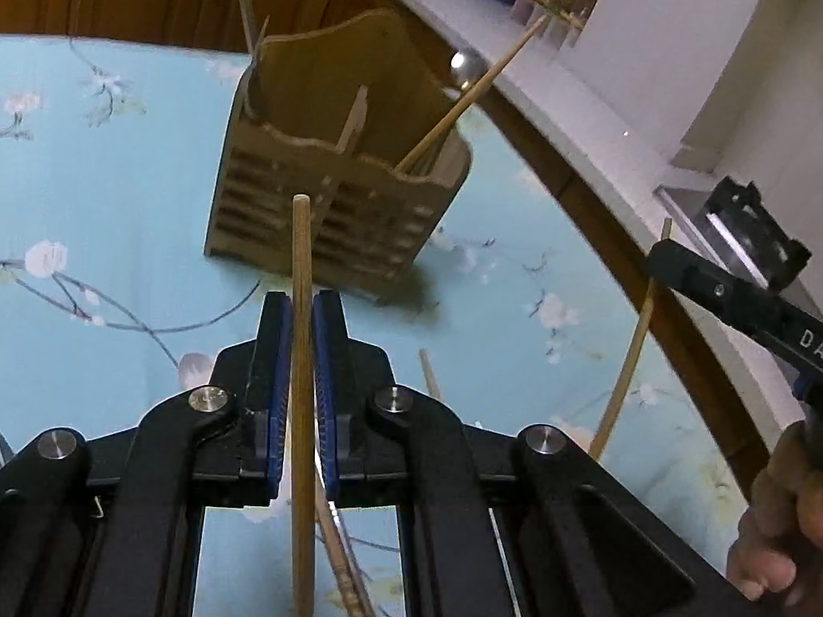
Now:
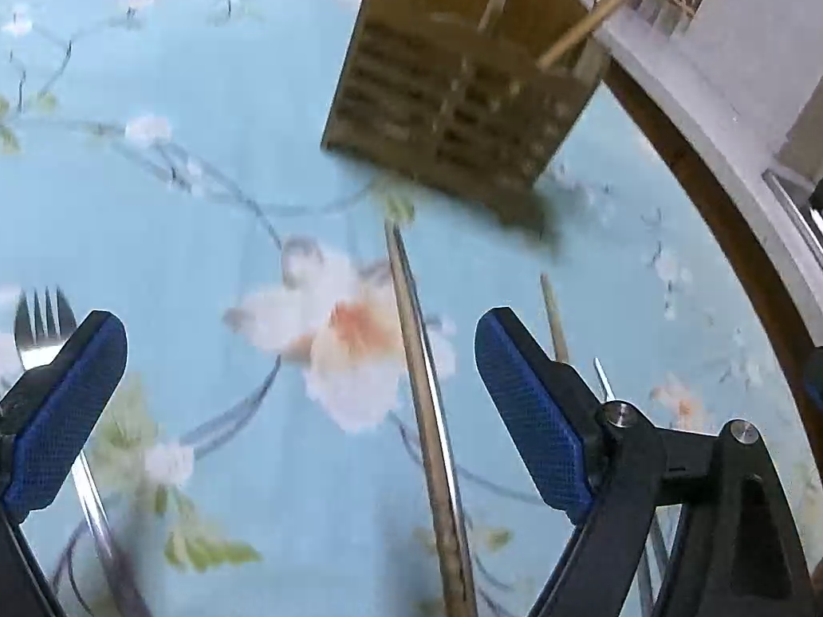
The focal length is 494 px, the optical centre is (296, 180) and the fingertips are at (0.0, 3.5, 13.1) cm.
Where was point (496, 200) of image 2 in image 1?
[371, 287]
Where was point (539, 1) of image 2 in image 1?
[403, 100]
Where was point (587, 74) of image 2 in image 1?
[449, 174]
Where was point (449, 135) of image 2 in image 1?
[320, 239]
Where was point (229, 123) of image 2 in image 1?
[119, 239]
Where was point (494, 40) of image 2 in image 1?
[354, 157]
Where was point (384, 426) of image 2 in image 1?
[285, 513]
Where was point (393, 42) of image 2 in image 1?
[259, 168]
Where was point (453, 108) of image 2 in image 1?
[321, 218]
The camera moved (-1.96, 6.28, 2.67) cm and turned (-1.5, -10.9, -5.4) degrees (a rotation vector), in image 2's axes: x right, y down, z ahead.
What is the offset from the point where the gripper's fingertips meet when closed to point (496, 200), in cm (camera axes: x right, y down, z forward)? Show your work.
In image 1: (371, 287)
Lens distortion: small
Corrected for the turn = (371, 287) rotated by (1.5, 10.9, 5.4) degrees = (460, 290)
Parallax in y = 290 - 200 = 90 px
Pixels from centre = 290 - 180 = 110 px
Depth = (focal length * move down - pixels from centre * move ahead) / parallax = (494 * 6.28 - 110 * 2.67) / 90 = (3102.32 - 293.7) / 90 = 2808.62 / 90 = 31.2 cm
Right of the camera ~ 13.4 cm
Down from the camera ~ 1.3 cm
Offset = (right, down, depth) - fingertips = (13.4, 1.3, 31.2) - (0.0, 3.5, 13.1) = (13.4, -2.2, 18.1) cm
Would closing now pinch that exact spot? no
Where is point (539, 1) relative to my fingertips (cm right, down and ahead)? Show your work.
In image 1: (403, 100)
Lens distortion: too large to triangulate
Depth ~ 27.9 cm
Right of the camera ~ 15.9 cm
Down from the camera ~ -11.7 cm
Offset = (right, down, depth) - fingertips = (15.9, -11.7, 27.9) - (0.0, 3.5, 13.1) = (15.9, -15.2, 14.8) cm
Would closing now pinch that exact spot? no
